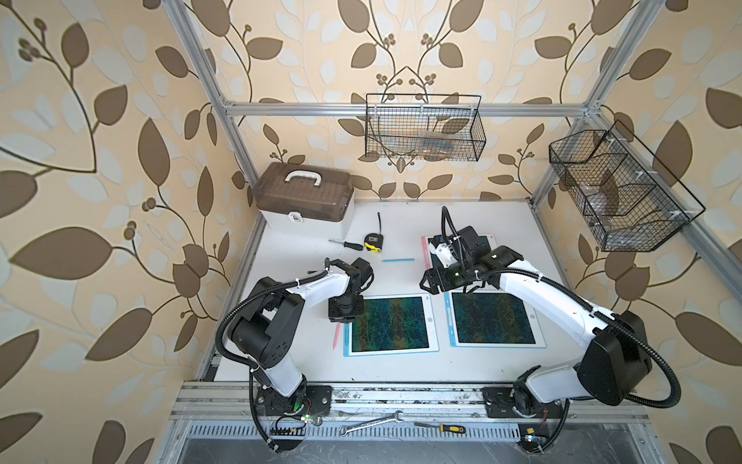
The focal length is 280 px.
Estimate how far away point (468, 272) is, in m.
0.663
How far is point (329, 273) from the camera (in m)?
0.623
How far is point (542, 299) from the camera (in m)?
0.502
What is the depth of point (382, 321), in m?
0.898
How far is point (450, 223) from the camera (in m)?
0.650
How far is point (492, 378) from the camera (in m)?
0.806
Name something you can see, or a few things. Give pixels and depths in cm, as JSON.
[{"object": "aluminium base rail", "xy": [356, 412], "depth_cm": 74.6}, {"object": "brown lid white toolbox", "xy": [317, 202], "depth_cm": 94.5}, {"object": "yellow black handle screwdriver", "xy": [443, 428], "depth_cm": 71.2}, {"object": "yellow black tape measure", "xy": [373, 243], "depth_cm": 106.7}, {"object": "silver wrench", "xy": [373, 424], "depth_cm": 72.3}]
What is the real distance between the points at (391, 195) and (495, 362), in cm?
73.9
